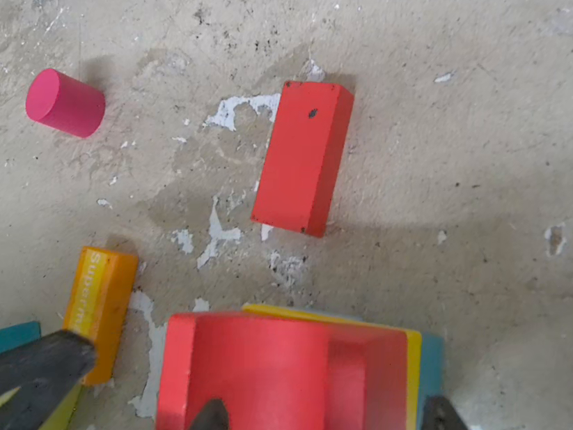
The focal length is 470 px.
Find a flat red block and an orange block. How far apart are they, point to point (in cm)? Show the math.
Flat red block: at (302, 156), depth ≈ 19.4 cm
Orange block: at (98, 308), depth ≈ 22.8 cm
Offset in the image plane ≈ 12.2 cm
Depth offset = 22.8 − 19.4 = 3.4 cm
Total distance = √(offset in the image plane² + depth offset²) = √(12.2² + 3.4²) = 12.7 cm
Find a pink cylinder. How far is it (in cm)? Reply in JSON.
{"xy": [65, 102], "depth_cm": 26.3}
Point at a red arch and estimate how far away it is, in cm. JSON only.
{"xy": [276, 372], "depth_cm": 12.4}
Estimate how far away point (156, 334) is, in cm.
22.6
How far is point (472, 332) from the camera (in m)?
0.163
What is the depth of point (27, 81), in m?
0.333
